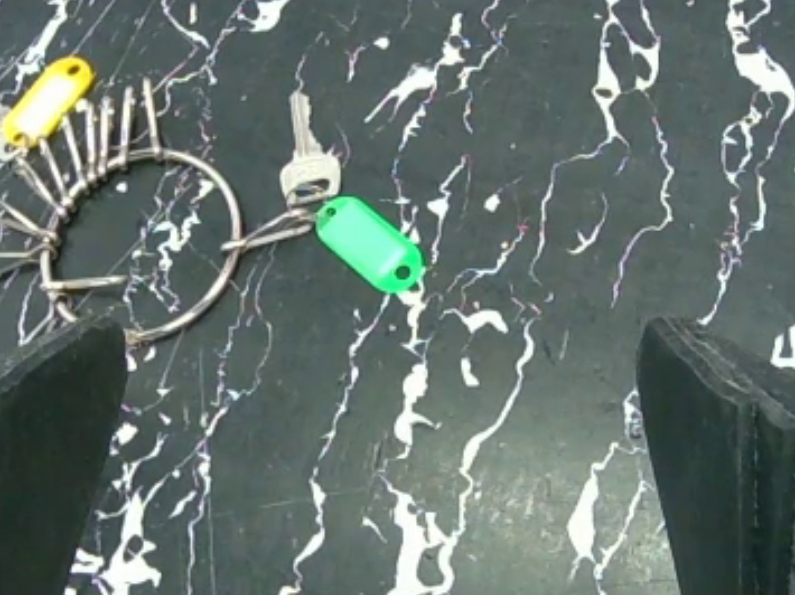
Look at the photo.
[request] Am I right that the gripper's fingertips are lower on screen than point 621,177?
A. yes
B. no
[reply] A.
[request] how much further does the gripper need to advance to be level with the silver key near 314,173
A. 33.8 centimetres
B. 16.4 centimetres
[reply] B.
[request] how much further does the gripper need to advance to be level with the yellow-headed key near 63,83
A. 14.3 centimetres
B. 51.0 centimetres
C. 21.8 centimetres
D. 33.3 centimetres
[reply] C.
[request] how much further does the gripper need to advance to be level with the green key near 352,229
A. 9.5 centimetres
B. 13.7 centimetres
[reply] B.
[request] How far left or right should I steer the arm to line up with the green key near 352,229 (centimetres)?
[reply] 1.8 centimetres left
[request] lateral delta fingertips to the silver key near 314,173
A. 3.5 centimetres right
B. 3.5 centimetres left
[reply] B.
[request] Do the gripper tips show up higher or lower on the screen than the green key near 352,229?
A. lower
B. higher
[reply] A.
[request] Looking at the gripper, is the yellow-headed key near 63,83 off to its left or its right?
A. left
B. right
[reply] A.
